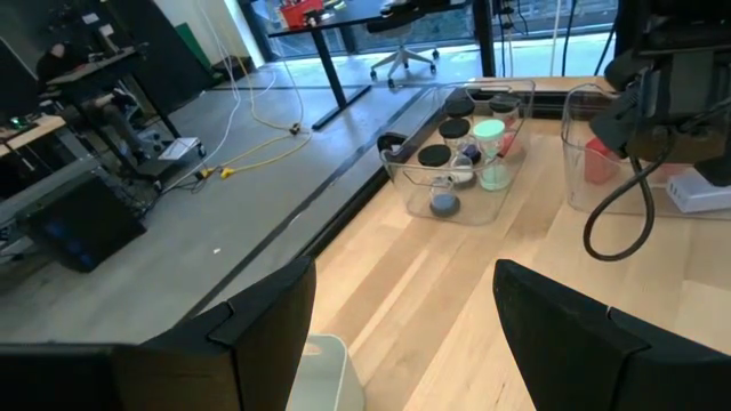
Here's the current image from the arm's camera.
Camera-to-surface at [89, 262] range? 2.36 meters
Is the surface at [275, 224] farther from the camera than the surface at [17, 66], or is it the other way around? The surface at [17, 66]
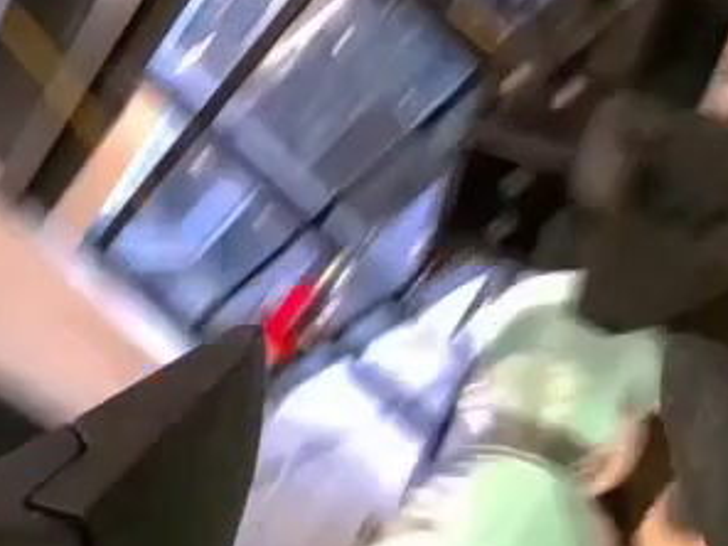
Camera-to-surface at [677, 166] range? 0.21 meters
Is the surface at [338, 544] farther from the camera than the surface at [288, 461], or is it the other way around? The surface at [288, 461]
